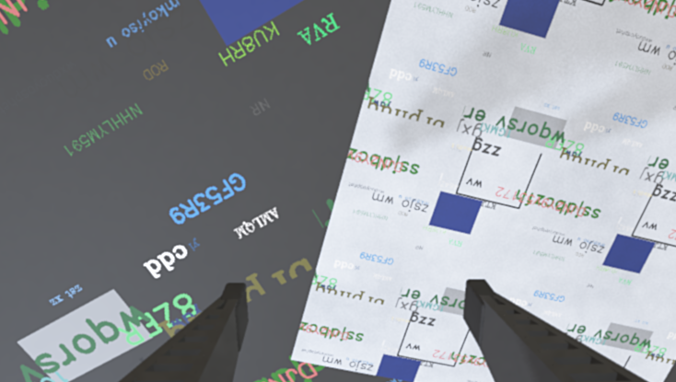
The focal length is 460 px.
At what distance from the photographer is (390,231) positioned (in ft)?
0.736

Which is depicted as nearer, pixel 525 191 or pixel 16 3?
pixel 16 3

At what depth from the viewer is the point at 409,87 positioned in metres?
0.204

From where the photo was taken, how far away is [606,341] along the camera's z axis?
254 mm

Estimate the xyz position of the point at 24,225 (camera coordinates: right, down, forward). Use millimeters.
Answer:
(-148, 16, 210)

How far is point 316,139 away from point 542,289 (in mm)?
142

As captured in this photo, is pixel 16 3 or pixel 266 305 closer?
pixel 16 3

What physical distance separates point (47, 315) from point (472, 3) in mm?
249

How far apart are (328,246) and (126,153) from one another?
10.3 centimetres

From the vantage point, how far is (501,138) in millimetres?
214

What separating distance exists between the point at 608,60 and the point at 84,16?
22.5cm

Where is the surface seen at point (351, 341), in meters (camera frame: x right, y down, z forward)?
(0.007, 0.080, 0.242)

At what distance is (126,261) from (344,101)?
0.130 metres

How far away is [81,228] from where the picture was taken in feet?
0.698

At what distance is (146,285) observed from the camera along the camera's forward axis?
22.4 centimetres

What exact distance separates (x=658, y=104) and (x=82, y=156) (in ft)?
0.863

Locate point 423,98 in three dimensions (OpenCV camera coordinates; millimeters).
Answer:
(38, -42, 206)

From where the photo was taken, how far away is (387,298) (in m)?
0.236

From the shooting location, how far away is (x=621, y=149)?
220 mm

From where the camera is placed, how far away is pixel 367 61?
0.654 feet
